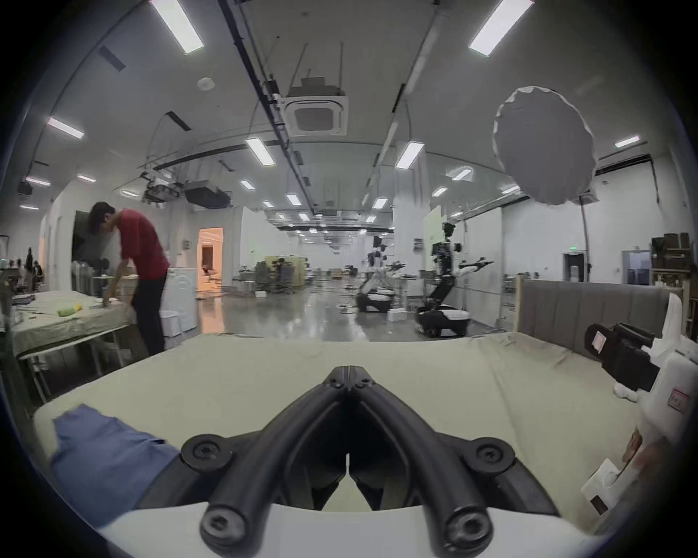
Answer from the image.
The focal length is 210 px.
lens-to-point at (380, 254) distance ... 4.1 m.
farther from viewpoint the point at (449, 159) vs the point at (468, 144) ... The point at (449, 159).
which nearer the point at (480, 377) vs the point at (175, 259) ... The point at (480, 377).
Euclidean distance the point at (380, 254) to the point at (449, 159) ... 5.7 m.
